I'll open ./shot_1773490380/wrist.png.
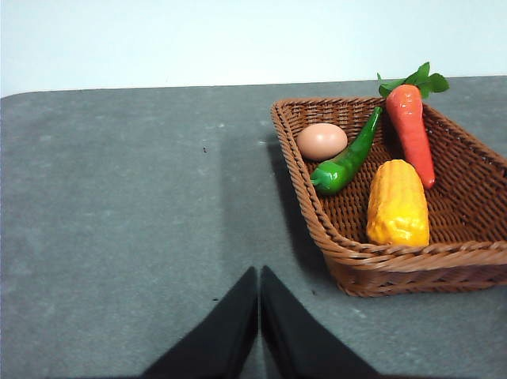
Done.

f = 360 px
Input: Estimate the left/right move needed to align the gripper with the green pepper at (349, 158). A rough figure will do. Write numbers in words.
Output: Right by nine centimetres.
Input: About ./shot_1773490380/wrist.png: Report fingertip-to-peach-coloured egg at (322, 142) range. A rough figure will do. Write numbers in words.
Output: Thirty-one centimetres.
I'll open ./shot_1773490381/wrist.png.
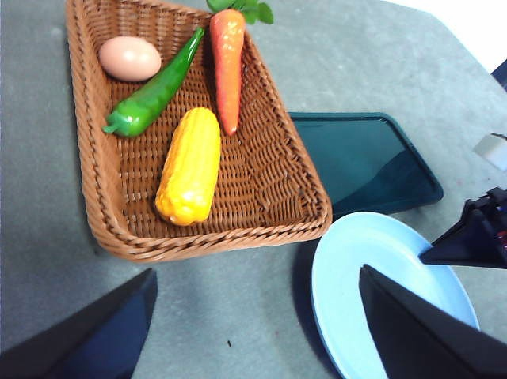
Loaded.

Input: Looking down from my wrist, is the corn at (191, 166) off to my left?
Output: Yes.
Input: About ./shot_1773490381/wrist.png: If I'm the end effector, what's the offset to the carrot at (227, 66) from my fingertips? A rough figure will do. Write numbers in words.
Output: Left by four centimetres, then up by six centimetres, then forward by thirty-two centimetres.
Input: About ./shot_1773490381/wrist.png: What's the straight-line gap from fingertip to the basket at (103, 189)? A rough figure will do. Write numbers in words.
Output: Seventeen centimetres.
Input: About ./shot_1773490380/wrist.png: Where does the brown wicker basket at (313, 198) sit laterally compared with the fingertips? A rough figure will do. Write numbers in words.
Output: Right by four centimetres.
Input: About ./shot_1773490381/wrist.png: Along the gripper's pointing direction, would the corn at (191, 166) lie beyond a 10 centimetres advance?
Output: Yes.
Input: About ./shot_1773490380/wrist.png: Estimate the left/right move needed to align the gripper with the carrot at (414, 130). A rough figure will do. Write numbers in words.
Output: Right by seventeen centimetres.
